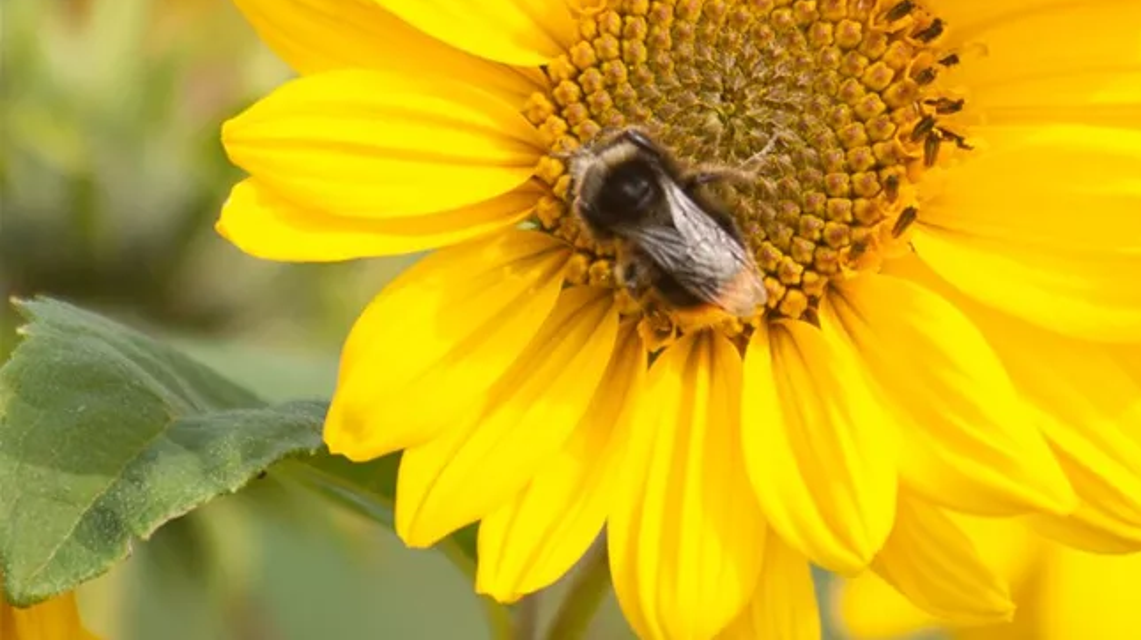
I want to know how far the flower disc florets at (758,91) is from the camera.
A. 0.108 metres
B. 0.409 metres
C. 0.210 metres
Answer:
C. 0.210 metres
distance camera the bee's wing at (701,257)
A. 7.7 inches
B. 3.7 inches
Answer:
A. 7.7 inches
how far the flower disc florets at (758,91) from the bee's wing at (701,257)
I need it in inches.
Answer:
0.7 inches.
